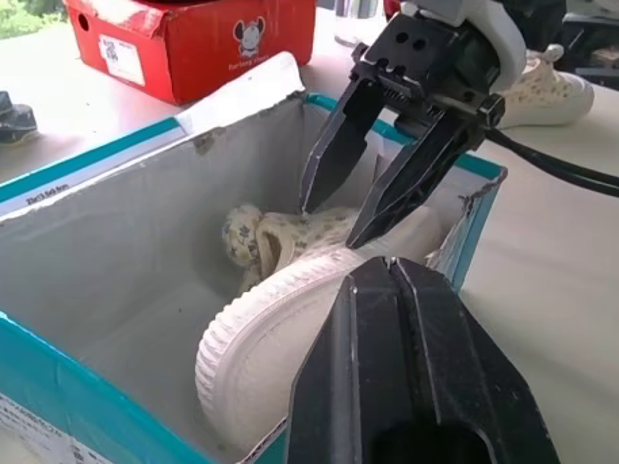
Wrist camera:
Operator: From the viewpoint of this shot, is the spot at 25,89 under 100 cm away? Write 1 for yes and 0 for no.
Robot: 1
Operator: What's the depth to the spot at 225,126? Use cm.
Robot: 26.6 cm
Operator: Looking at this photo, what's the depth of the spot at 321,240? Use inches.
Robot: 9.3 in
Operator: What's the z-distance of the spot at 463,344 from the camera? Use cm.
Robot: 6.7 cm
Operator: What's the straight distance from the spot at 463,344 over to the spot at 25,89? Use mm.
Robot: 530 mm
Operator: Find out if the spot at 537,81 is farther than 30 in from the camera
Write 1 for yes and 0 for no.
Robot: 0
